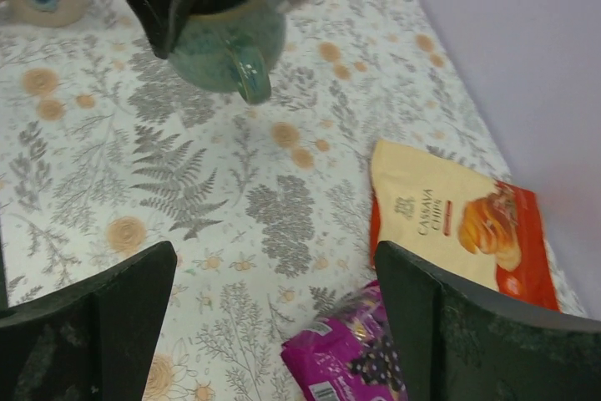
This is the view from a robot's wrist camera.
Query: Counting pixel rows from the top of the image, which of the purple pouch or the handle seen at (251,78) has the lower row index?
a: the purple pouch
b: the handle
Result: b
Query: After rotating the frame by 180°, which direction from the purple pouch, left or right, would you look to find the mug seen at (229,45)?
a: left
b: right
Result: b
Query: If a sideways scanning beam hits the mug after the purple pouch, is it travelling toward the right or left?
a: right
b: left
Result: b
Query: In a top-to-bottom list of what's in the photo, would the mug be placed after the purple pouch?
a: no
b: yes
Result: a
